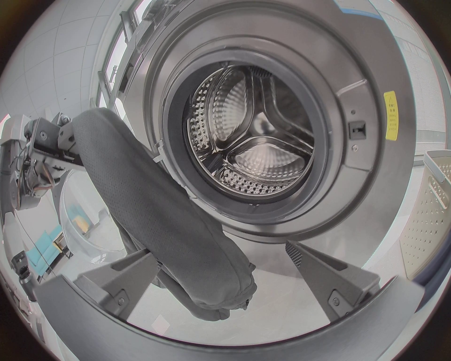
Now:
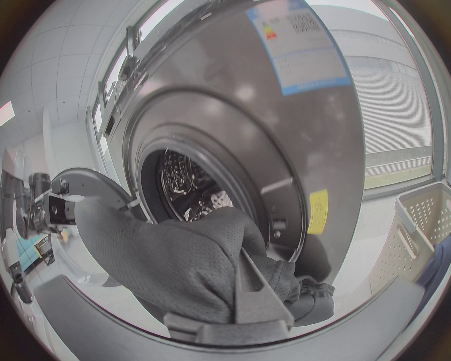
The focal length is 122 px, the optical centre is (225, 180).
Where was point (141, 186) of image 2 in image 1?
[167, 133]
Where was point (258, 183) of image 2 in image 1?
[333, 83]
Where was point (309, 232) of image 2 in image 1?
[387, 137]
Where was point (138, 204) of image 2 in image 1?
[162, 161]
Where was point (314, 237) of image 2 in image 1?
[389, 148]
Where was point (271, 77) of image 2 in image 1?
out of view
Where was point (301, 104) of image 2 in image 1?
out of view
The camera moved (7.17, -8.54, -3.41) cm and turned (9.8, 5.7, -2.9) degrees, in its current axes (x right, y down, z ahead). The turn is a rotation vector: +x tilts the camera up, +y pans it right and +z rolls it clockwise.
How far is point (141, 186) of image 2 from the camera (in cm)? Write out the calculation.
Same point in image 1: (167, 133)
Lens distortion: too large to triangulate
Depth by eye ~ 28.3 cm
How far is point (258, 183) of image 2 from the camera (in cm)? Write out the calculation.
Same point in image 1: (333, 83)
Lens distortion: too large to triangulate
Depth by eye ~ 14.1 cm
